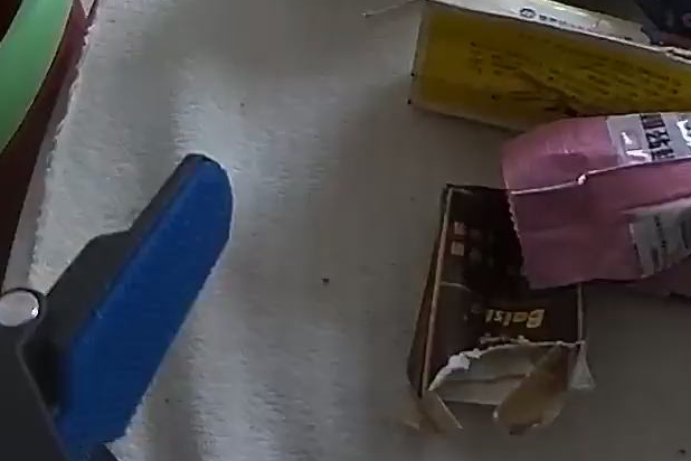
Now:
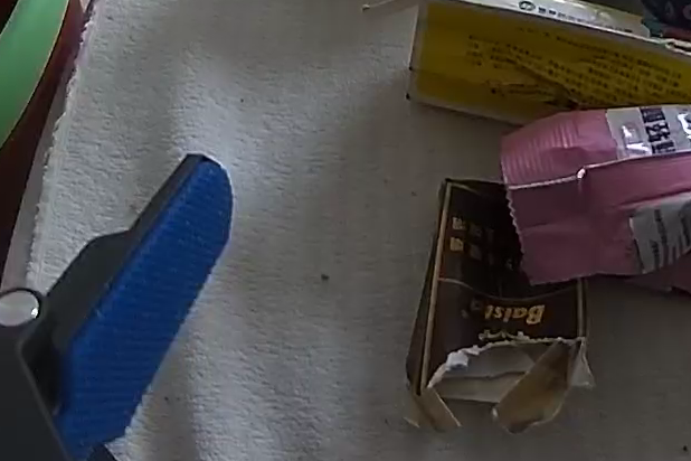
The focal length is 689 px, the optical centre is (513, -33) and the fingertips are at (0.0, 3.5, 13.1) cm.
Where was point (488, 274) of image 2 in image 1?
[488, 278]
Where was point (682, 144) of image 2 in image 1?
[681, 151]
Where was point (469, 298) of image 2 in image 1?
[469, 302]
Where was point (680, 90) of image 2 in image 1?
[679, 97]
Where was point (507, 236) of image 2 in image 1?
[507, 241]
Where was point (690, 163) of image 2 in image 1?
[689, 170]
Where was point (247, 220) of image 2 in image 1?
[247, 224]
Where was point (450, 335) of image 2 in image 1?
[451, 338]
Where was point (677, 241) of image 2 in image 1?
[676, 245]
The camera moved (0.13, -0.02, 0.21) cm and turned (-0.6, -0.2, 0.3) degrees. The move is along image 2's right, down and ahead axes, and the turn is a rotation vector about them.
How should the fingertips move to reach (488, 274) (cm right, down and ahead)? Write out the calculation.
Match in image 1: (488, 278)
Lens distortion: too large to triangulate
Estimated depth: about 19.9 cm
Right of the camera: about -0.8 cm
Down from the camera: about 9.6 cm
From the fingertips = (right, down, depth) - fingertips = (-0.8, 9.6, 19.9) - (0.0, 3.5, 13.1) = (-0.8, 6.1, 6.8) cm
Between the fingers? no
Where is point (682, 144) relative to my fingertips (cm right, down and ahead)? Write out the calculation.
Match in image 1: (681, 151)
Lens distortion: small
With the camera's turn undone = (681, 151) rotated by (0.6, 0.2, -0.3) degrees = (684, 143)
Shift in x = 684 - 682 = 2 px, too small to triangulate
Estimated depth: about 20.9 cm
Right of the camera: about 5.4 cm
Down from the camera: about 5.6 cm
From the fingertips = (right, down, depth) - fingertips = (5.4, 5.6, 20.9) - (0.0, 3.5, 13.1) = (5.4, 2.1, 7.8) cm
Between the fingers? no
